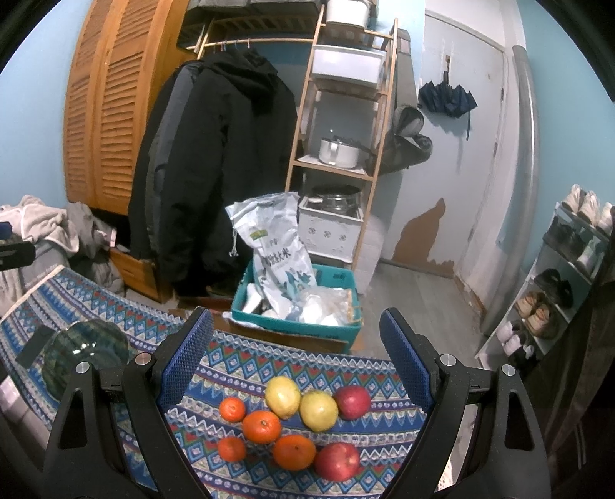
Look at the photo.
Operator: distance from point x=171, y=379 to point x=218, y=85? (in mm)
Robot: 731 millimeters
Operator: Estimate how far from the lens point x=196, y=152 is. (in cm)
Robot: 57.1 centimeters
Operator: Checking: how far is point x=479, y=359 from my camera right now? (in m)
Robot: 0.867 meters
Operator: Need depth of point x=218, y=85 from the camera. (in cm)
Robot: 54.4 centimeters
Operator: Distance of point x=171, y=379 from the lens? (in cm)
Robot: 6.6 centimeters
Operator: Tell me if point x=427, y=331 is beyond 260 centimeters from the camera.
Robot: Nope
